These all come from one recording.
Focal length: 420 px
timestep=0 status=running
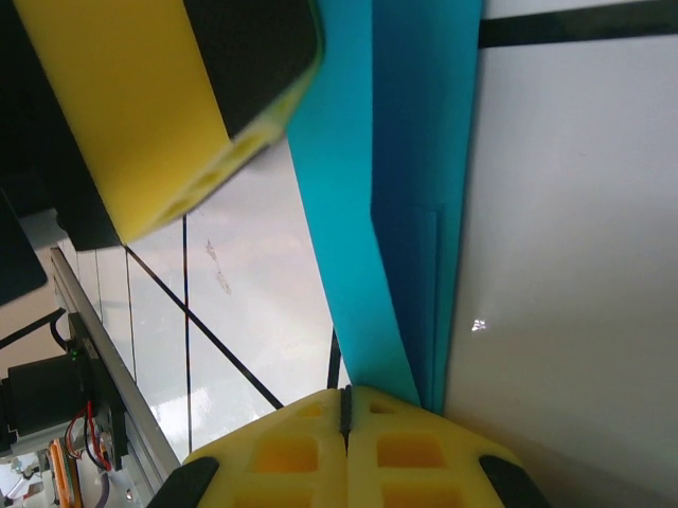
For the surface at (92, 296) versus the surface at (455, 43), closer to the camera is the surface at (455, 43).
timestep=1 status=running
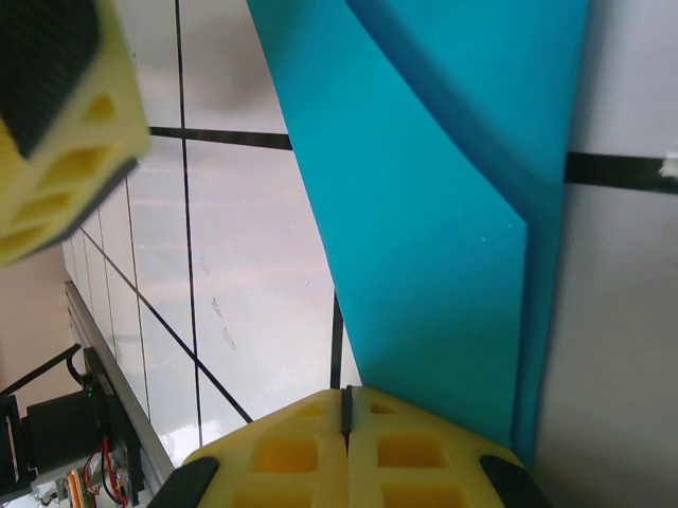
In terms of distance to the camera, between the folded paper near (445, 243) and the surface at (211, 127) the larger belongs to the surface at (211, 127).
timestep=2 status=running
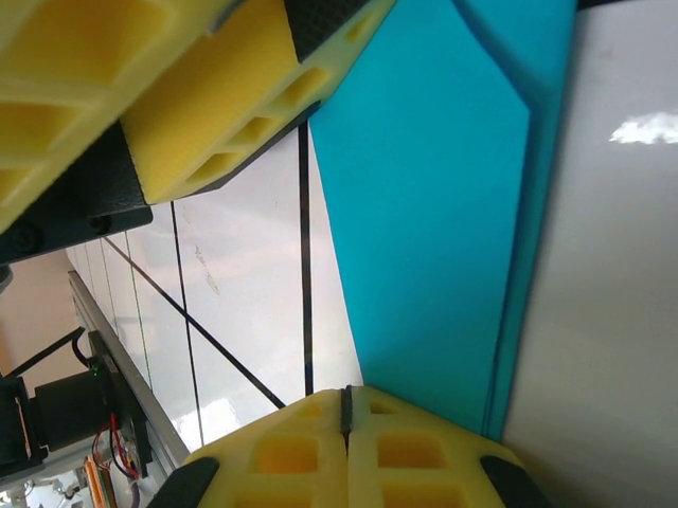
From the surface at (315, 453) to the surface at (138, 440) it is thirteen inches.
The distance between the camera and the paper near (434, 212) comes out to three inches.
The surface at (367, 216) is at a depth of three inches.
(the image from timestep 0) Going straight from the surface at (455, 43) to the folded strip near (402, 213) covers one inch.
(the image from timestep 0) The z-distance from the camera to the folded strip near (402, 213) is three inches.
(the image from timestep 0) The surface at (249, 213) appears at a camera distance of five inches.
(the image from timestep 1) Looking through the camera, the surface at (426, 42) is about three inches away.
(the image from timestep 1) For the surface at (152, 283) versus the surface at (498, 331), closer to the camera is the surface at (498, 331).
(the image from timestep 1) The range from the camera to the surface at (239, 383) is six inches.
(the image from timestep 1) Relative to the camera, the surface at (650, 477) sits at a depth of two inches.
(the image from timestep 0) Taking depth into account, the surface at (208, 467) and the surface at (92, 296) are fifteen inches apart.
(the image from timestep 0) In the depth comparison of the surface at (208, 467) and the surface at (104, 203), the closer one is the surface at (208, 467).
